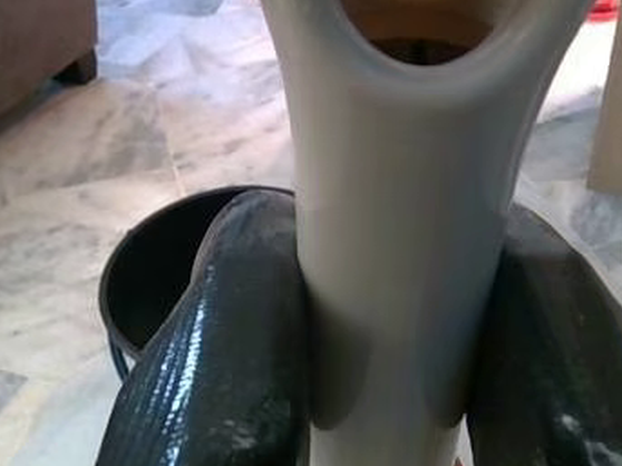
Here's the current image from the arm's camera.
Ranking the spot at 19,398 and the spot at 399,370 by depth, the farther comes out as the spot at 19,398.
The estimated depth of the spot at 11,285 from the camera is one hundred twenty-six centimetres.
The extra depth of the spot at 584,174 over the spot at 428,222 is one hundred twenty-seven centimetres.
The spot at 334,421 has a depth from the camera of nine centimetres.
